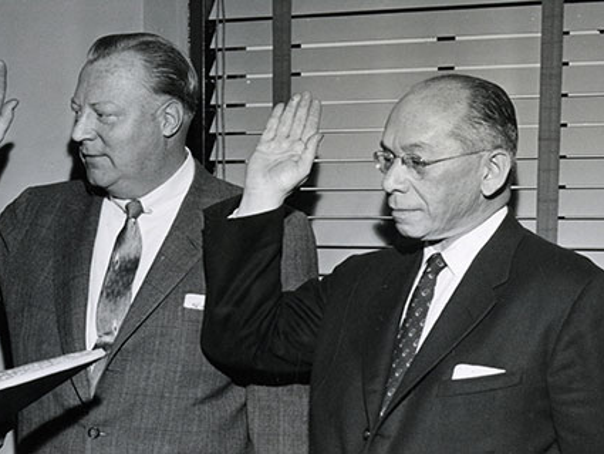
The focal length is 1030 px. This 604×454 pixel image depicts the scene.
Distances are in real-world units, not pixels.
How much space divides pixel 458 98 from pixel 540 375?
0.65 m

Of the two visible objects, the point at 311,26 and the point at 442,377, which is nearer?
the point at 442,377

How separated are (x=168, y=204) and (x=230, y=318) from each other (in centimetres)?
48

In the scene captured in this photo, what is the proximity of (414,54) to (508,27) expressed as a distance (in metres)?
0.30

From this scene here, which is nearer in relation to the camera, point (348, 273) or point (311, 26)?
point (348, 273)

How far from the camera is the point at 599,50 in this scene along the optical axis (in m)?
3.22

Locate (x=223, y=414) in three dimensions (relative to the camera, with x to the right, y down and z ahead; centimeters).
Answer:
(-20, 48, 265)

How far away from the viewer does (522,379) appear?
2212 mm

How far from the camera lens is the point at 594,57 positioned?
3223 mm

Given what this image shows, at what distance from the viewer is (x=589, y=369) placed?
2185 millimetres

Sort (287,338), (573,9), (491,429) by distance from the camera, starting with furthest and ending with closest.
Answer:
(573,9) → (287,338) → (491,429)

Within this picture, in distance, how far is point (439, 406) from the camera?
222 cm

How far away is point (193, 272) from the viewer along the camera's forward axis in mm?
2707

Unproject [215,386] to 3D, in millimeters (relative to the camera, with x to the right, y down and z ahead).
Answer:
(-224, 411, 2651)

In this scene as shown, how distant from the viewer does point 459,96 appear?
94.1 inches

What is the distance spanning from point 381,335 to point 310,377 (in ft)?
1.14

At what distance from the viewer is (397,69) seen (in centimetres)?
337

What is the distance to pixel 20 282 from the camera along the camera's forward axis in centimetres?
283

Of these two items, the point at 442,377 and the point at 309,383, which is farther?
the point at 309,383

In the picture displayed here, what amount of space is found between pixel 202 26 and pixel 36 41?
0.58m

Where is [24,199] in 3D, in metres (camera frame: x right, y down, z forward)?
(-0.81, -0.08, 2.98)

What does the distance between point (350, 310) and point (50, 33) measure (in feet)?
5.33

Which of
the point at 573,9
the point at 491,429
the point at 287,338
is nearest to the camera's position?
the point at 491,429
